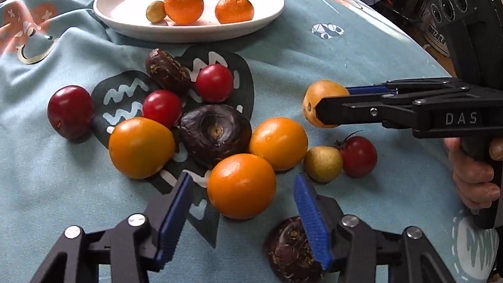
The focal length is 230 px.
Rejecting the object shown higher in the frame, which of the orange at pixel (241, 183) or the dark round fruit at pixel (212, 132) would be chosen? the orange
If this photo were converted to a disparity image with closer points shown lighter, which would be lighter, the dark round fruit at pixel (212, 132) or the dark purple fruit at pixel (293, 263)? the dark purple fruit
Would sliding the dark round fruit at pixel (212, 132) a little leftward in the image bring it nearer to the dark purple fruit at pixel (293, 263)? no
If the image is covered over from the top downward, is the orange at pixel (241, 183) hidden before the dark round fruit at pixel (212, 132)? no
